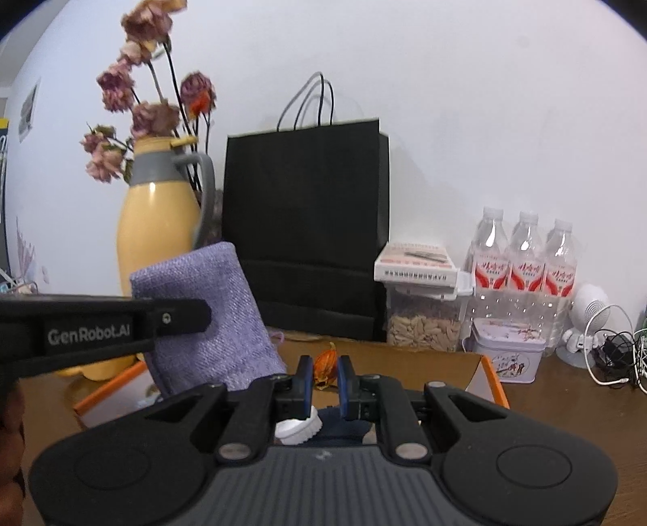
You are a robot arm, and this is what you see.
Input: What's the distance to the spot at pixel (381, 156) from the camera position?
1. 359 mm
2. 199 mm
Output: 1
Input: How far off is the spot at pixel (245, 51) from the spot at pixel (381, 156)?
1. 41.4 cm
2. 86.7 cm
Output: 1
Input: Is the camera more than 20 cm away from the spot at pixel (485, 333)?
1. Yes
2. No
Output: 1
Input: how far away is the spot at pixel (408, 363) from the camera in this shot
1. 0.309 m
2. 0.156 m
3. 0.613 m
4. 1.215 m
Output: 1
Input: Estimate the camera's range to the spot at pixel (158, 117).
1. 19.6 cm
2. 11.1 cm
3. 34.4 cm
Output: 3
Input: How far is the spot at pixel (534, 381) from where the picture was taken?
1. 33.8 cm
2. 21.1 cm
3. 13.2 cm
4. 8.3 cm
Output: 1
